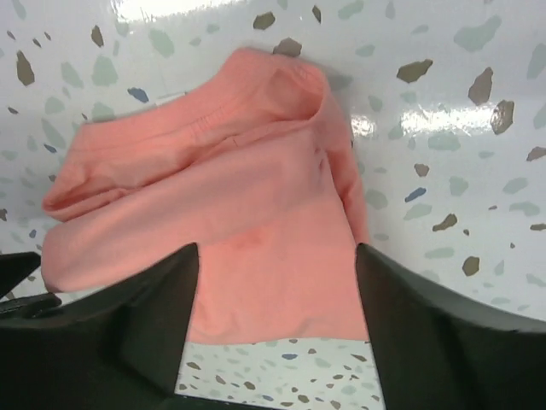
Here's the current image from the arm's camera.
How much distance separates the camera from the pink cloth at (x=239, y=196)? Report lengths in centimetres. The camera is 21.2cm from the pink cloth at (x=239, y=196).
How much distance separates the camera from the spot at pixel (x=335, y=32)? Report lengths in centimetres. The camera is 19.2cm from the spot at pixel (x=335, y=32).
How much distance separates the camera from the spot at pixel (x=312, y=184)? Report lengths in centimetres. The camera is 20.4cm from the spot at pixel (x=312, y=184).
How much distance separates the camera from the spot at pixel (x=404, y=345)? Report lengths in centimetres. The camera is 9.2cm from the spot at pixel (x=404, y=345).
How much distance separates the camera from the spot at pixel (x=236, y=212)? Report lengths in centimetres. The camera is 21.6cm from the spot at pixel (x=236, y=212).
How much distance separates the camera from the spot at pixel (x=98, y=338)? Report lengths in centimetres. The camera is 6.7cm from the spot at pixel (x=98, y=338).
